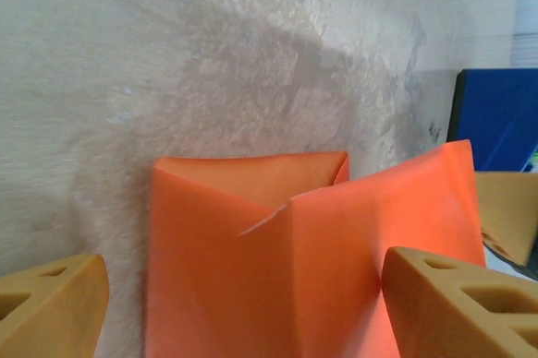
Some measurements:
In this image, is the orange paper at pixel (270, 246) less than 0.04 m from the tips of the fingers?
yes
